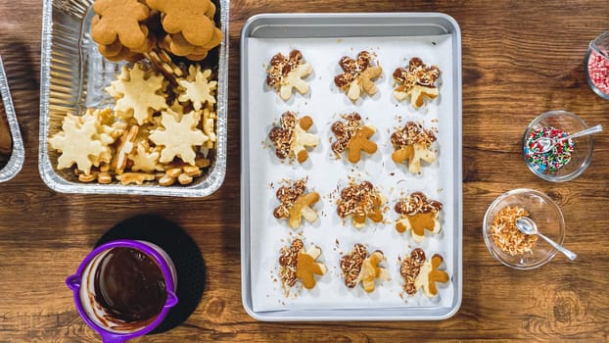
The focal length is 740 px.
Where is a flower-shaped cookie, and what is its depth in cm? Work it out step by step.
Position in the image: (300, 265)
Opposite edges: (292, 286), (302, 241)
Size in the image = sqrt((302 - 292)**2 + (286 - 241)**2) = 46 px
Real size ~ 6.7 cm
Depth = focal length * real size / size in the image = 740 * 6.7 / 46 = 107.8 cm
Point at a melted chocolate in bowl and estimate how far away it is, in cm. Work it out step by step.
Position in the image: (123, 290)
Opposite edges: (100, 254), (146, 325)
Size in the image = sqrt((146 - 100)**2 + (325 - 254)**2) = 85 px
Real size ~ 11.8 cm
Depth = focal length * real size / size in the image = 740 * 11.8 / 85 = 102.7 cm
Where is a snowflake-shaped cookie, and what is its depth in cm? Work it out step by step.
Position in the image: (78, 144)
Opposite edges: (64, 118), (96, 166)
Size in the image = sqrt((96 - 64)**2 + (166 - 118)**2) = 58 px
Real size ~ 7.8 cm
Depth = focal length * real size / size in the image = 740 * 7.8 / 58 = 99.5 cm
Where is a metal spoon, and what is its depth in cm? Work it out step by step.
Position in the image: (533, 229)
Opposite edges: (517, 219), (575, 258)
Size in the image = sqrt((575 - 517)**2 + (258 - 219)**2) = 70 px
Real size ~ 10.5 cm
Depth = focal length * real size / size in the image = 740 * 10.5 / 70 = 111.0 cm
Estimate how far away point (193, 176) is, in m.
1.014
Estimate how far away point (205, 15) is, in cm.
96.6
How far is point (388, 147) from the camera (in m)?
1.106
